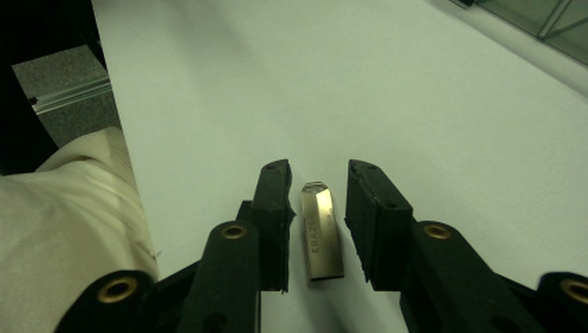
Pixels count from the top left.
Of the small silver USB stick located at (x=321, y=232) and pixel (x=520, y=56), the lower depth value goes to the small silver USB stick located at (x=321, y=232).
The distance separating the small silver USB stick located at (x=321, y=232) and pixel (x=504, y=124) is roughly 4.1 inches.
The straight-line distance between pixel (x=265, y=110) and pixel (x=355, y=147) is 2.0 inches.
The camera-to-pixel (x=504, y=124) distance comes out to 5.6 inches.
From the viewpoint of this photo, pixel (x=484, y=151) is 5.3 inches away.
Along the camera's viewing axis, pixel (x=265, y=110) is 6.2 inches out.
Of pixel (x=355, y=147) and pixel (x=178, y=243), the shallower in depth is pixel (x=178, y=243).
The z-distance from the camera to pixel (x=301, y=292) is 4.2 inches.
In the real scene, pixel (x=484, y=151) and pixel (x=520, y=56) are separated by 3.1 inches, point to point.
